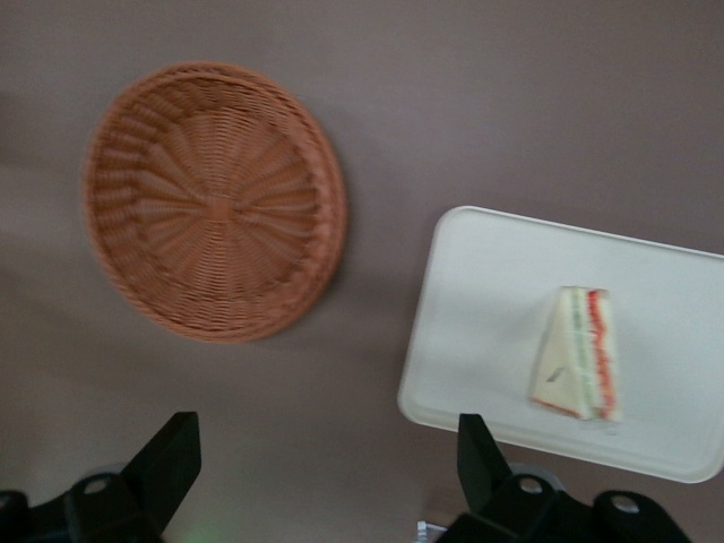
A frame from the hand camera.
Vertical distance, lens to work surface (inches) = 19.7
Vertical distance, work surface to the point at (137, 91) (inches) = 2.2
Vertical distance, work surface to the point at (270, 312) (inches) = 1.5
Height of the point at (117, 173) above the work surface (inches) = 1.3
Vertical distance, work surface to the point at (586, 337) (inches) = 0.6
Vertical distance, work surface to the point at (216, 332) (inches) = 1.9
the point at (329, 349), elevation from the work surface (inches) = 0.0
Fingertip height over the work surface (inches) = 13.9
